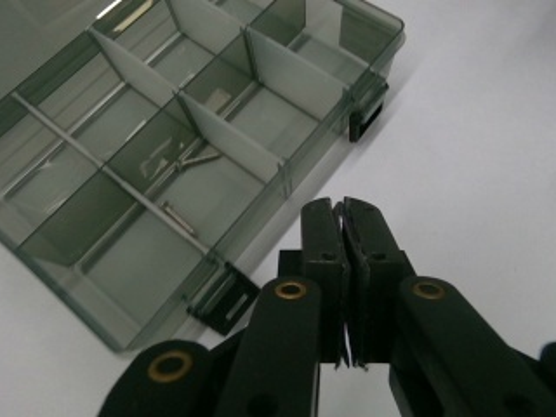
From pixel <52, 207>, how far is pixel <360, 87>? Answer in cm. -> Straight line: 16.9 centimetres.
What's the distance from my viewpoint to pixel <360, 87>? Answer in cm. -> Roughly 17.3 centimetres.
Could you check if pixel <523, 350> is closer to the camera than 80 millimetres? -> no
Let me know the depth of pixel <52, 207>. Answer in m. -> Looks like 0.203 metres.
